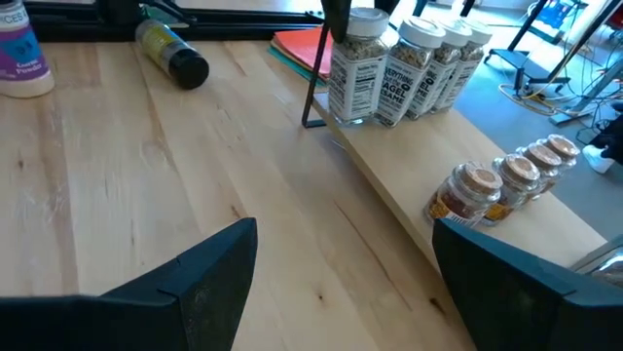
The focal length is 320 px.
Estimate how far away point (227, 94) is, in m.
0.411
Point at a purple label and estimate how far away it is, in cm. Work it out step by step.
Location: (22, 59)
Endpoints: (14, 31), (26, 80)
Size in the image = sqrt((26 - 14)^2 + (80 - 31)^2) = 50 px
Actual size: about 4.6 cm
Depth = focal length * actual size / size in the image = 320 * 4.6 / 50 = 29.4 cm
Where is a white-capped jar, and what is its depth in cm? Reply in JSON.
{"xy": [422, 33], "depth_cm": 29.3}
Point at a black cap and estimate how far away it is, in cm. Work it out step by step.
Location: (189, 67)
Endpoints: (176, 80), (201, 56)
Size in the image = sqrt((201 - 176)^2 + (80 - 56)^2) = 35 px
Actual size: about 4.3 cm
Depth = focal length * actual size / size in the image = 320 * 4.3 / 35 = 39.3 cm
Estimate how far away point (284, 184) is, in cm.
32.6
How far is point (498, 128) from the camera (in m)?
2.299
